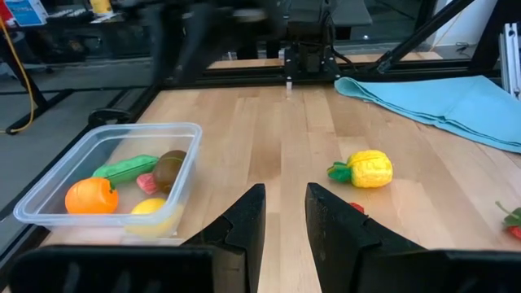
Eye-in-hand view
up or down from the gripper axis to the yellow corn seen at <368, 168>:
Down.
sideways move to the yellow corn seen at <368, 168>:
12.1 centimetres to the right.
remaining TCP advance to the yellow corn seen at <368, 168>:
20.5 centimetres.
